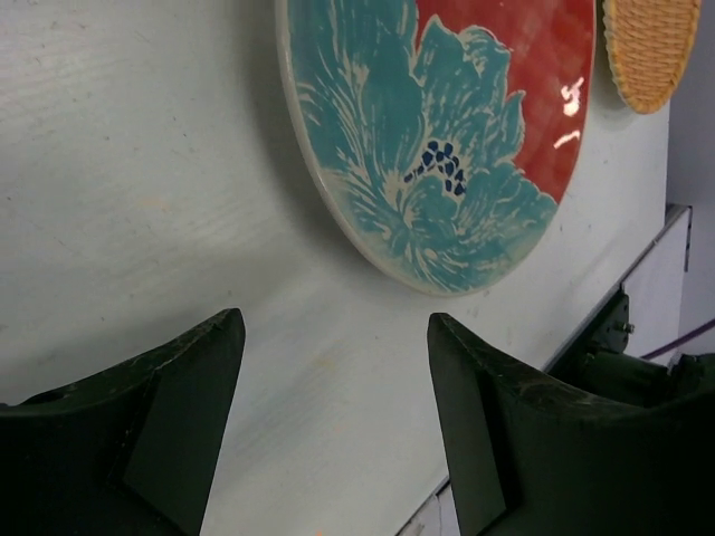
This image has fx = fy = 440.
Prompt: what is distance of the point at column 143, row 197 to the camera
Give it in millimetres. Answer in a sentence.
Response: From the lens, the point at column 143, row 197 is about 142 mm away.

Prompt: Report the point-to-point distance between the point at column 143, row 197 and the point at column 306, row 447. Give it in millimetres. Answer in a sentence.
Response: Going straight from the point at column 143, row 197 to the point at column 306, row 447 covers 135 mm.

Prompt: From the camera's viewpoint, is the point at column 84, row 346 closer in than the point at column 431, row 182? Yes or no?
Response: yes

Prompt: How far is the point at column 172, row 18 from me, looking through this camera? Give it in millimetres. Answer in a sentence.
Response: From the lens, the point at column 172, row 18 is about 137 mm away.

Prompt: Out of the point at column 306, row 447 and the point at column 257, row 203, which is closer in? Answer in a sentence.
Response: Of the point at column 306, row 447 and the point at column 257, row 203, the camera is closer to the point at column 257, row 203.

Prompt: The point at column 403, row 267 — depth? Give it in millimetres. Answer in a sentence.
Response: From where the picture was taken, the point at column 403, row 267 is about 189 mm away.

